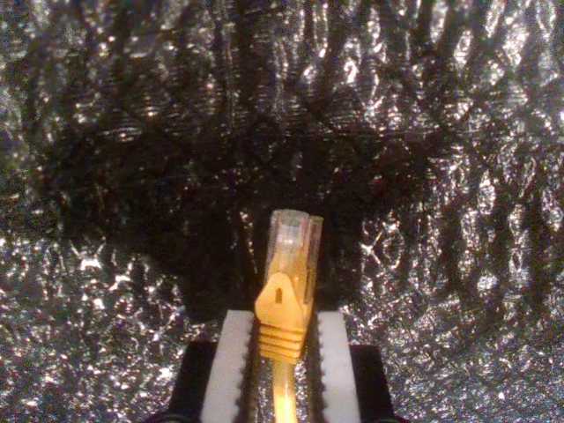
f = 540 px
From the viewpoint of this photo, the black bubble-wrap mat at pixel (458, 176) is 12.9 cm away.
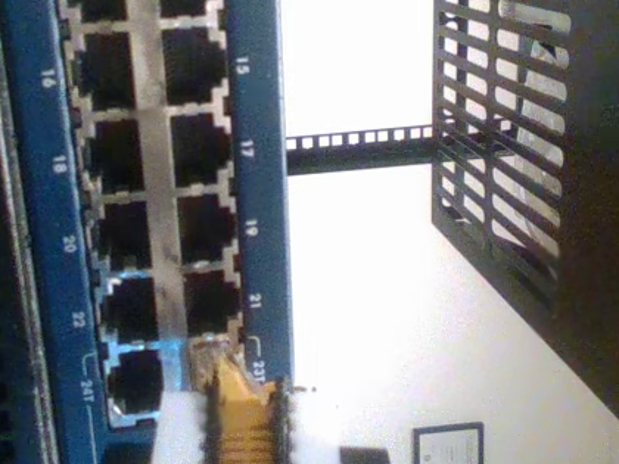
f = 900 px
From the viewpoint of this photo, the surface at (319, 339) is 281.9 cm away.
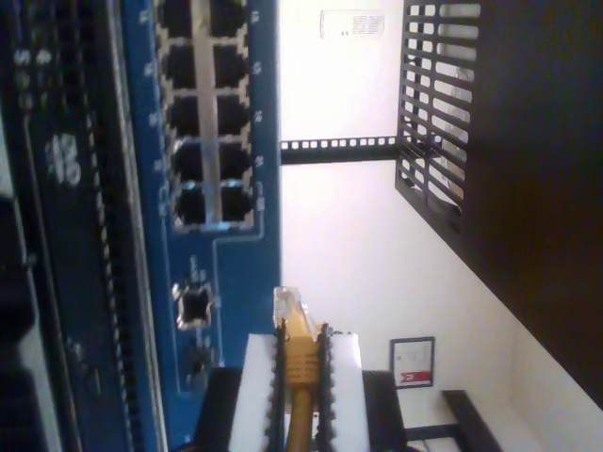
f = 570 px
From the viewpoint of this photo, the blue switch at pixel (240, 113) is 17.3 cm away.
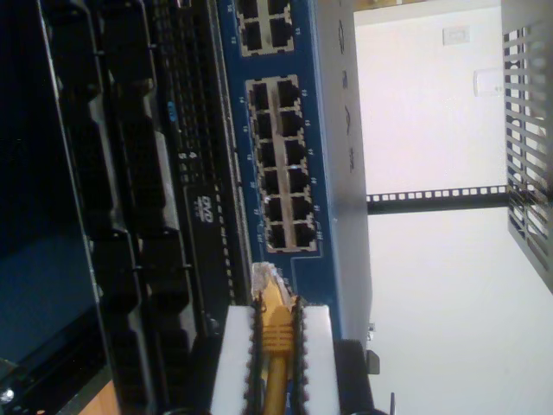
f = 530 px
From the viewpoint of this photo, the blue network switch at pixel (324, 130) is 25.1 cm away.
